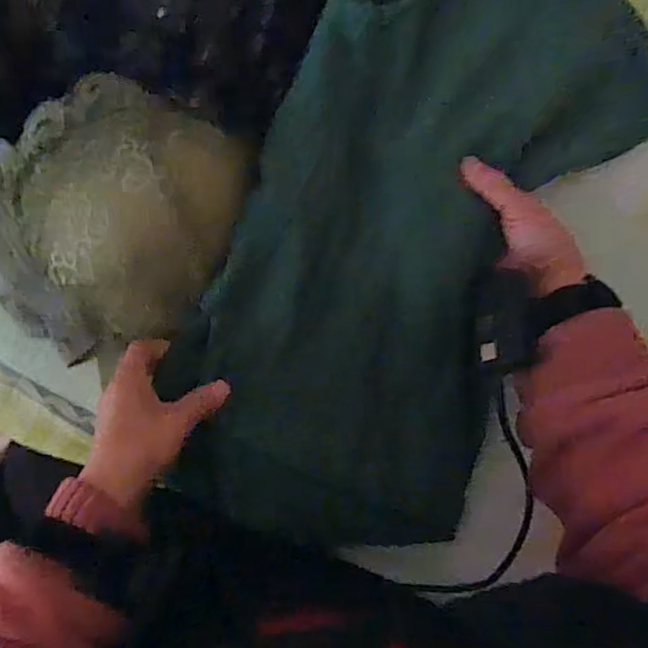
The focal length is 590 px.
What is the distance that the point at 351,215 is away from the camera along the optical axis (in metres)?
0.432

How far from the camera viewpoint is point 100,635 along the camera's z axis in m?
0.296

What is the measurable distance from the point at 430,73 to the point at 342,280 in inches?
5.96

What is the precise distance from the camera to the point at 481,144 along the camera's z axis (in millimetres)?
439

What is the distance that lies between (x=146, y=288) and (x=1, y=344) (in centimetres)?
14.6

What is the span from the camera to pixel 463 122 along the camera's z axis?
436mm

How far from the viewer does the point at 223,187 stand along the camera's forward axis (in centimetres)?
39.0

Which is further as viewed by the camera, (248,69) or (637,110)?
(637,110)

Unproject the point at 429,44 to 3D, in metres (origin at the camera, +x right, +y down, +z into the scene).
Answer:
(0.068, -0.188, 0.431)

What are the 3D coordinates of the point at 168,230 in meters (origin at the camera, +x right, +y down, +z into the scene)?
(-0.101, -0.059, 0.372)

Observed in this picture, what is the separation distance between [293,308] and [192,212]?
10.2 cm

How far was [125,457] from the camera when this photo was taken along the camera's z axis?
1.137ft

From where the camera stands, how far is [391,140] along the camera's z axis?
1.410ft

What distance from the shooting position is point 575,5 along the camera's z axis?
0.456 meters

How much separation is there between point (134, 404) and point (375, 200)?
221mm

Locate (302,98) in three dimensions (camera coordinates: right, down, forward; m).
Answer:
(-0.017, -0.152, 0.413)

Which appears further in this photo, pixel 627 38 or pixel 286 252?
pixel 627 38

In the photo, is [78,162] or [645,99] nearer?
[78,162]

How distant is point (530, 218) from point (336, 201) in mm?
134

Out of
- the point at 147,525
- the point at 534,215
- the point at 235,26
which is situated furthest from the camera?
the point at 534,215

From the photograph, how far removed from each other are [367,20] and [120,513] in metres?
0.358

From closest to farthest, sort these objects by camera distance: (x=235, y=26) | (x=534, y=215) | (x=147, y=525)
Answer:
(x=147, y=525), (x=235, y=26), (x=534, y=215)

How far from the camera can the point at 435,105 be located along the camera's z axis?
17.04 inches
